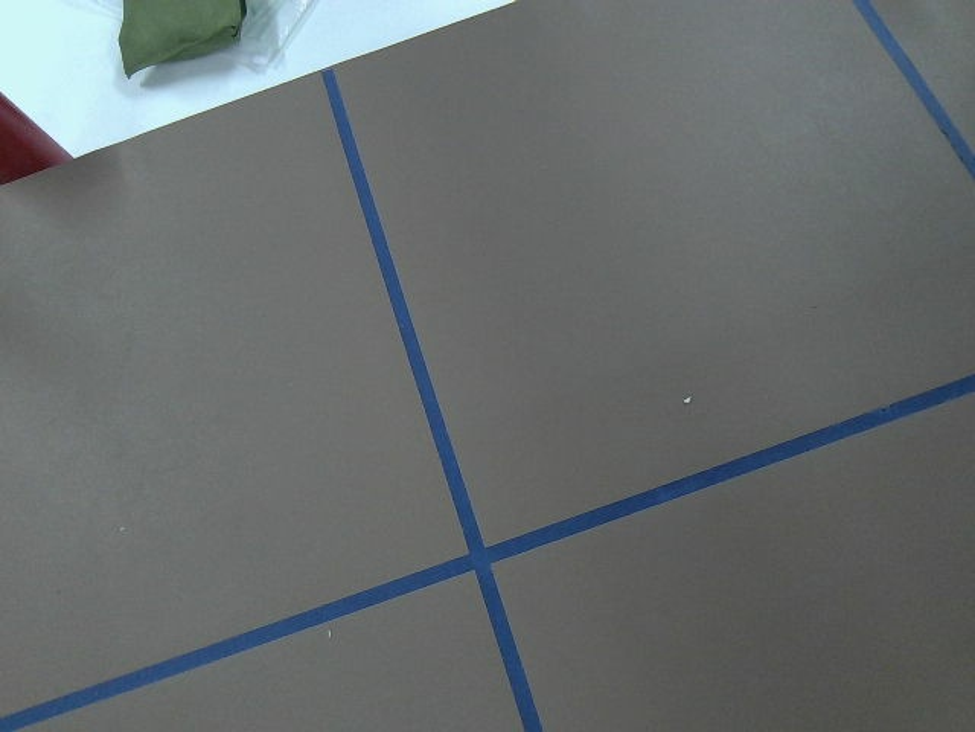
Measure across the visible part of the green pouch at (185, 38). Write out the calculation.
Physical span ≈ 12.2 cm
Edges: (118, 38), (239, 38)
Apparent span = 239 - 118 = 121 px
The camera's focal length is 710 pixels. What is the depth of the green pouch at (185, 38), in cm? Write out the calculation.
Depth = focal length * physical span / apparent span = 710 * 12.2 / 121 = 71.6 cm
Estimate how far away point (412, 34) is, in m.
0.689
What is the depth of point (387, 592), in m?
0.433
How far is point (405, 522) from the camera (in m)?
0.446
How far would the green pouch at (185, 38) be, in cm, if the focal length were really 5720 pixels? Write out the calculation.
Depth = focal length * physical span / apparent span = 5720 * 12.2 / 121 = 576.7 cm
